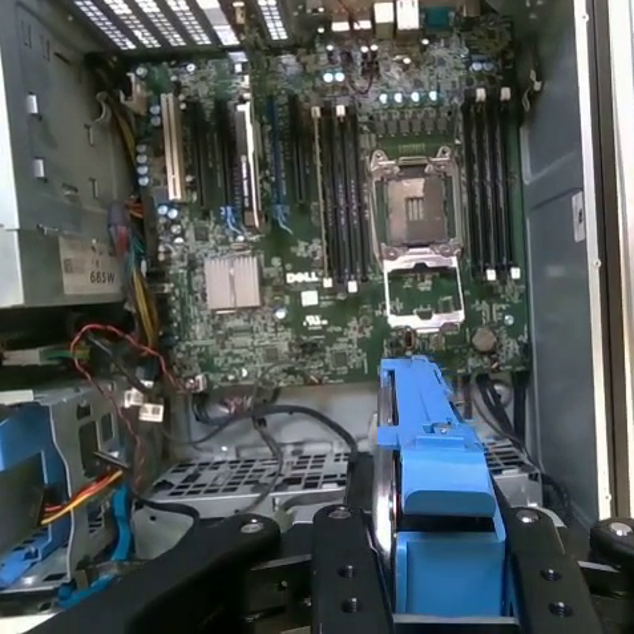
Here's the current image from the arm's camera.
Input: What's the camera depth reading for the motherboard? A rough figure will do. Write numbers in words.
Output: forty-four centimetres
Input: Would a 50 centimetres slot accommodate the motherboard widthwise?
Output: yes
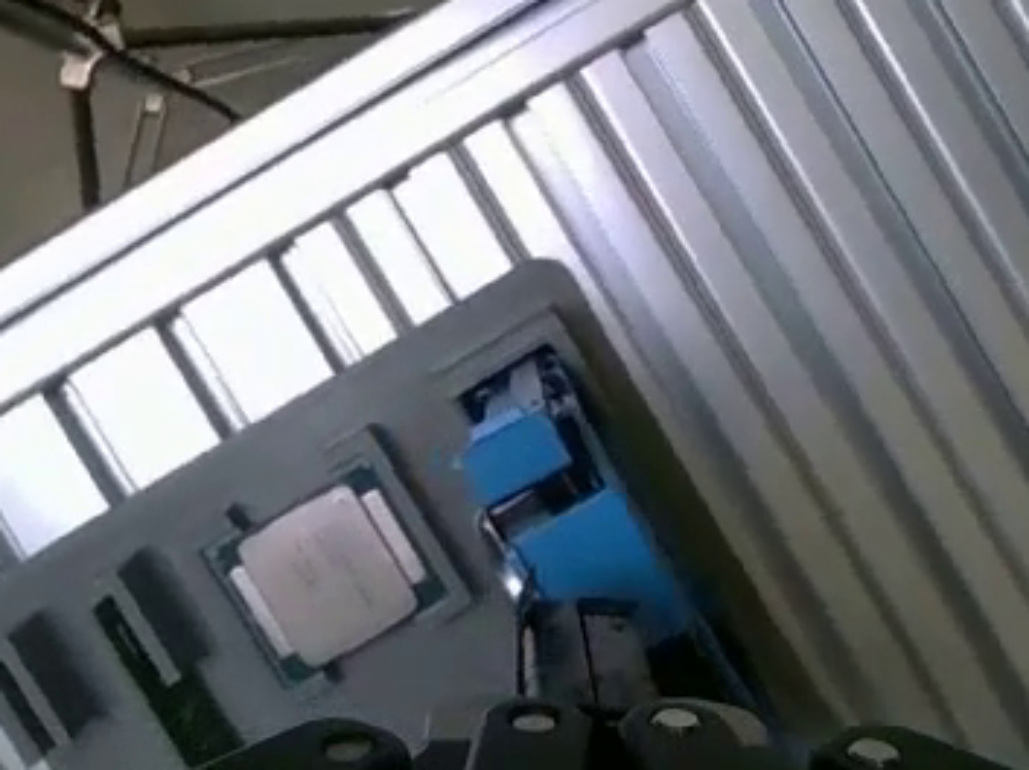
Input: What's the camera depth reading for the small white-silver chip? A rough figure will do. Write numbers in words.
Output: thirty-three centimetres
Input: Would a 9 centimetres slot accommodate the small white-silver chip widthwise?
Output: yes
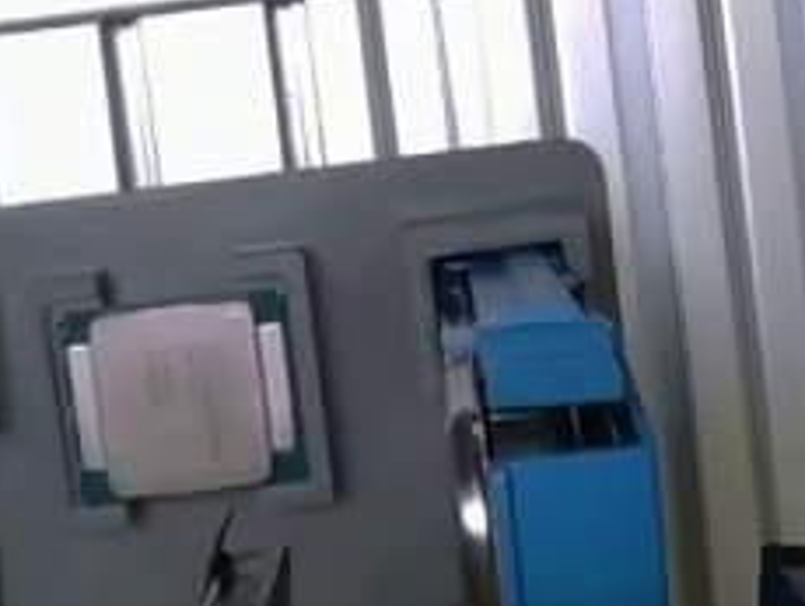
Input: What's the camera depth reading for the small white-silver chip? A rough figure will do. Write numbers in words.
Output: thirty-two centimetres
